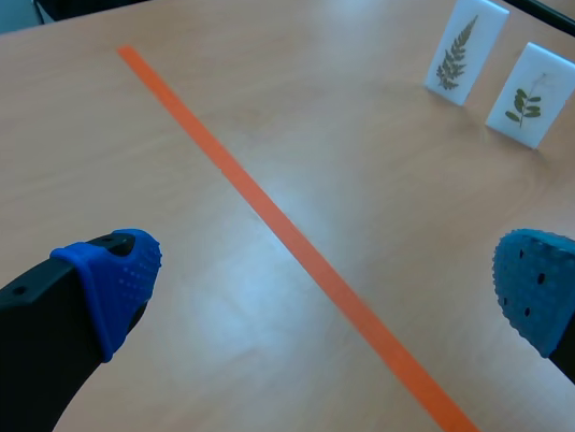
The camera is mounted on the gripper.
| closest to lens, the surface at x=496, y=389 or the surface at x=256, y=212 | The surface at x=496, y=389. |
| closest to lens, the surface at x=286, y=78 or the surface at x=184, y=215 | The surface at x=184, y=215. |
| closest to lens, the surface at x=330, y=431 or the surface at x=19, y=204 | The surface at x=330, y=431. |
